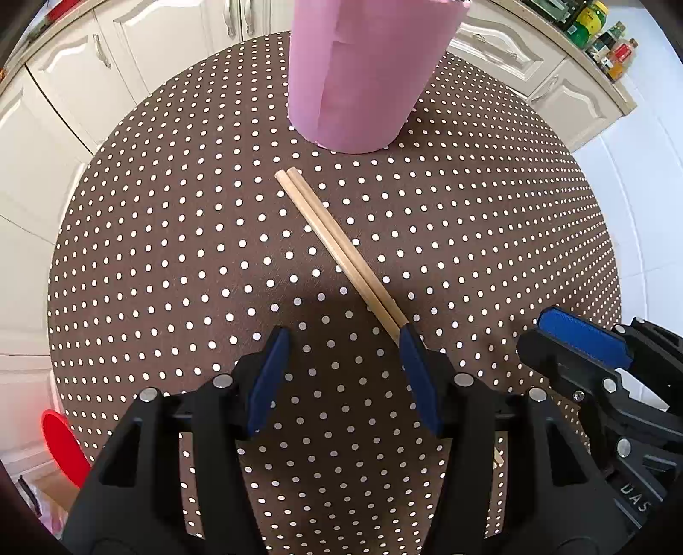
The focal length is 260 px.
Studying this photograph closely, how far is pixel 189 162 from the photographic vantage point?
0.132m

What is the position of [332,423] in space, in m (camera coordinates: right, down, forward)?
(-0.006, 0.079, 0.113)

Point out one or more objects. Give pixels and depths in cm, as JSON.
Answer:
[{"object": "dotted brown tablecloth", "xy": [170, 255], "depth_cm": 11.9}, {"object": "pink cup", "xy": [363, 72], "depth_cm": 9.3}]

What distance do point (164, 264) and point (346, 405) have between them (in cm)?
12.0

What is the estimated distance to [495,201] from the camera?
0.162 meters

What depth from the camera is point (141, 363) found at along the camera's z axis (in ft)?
0.337

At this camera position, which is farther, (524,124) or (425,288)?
(524,124)

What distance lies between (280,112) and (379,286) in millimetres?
128

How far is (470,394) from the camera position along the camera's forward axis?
0.217 ft

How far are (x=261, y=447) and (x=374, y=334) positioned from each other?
84 mm

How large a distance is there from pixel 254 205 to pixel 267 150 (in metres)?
0.037

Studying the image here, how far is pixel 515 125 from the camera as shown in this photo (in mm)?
196

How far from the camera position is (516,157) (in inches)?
7.18

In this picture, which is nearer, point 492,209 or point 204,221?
point 204,221

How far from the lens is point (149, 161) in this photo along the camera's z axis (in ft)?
0.418

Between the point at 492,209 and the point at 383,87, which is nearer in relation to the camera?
the point at 383,87

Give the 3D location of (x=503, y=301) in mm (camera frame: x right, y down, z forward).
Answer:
(102, 24, 145)

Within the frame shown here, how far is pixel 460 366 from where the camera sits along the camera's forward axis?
0.427ft
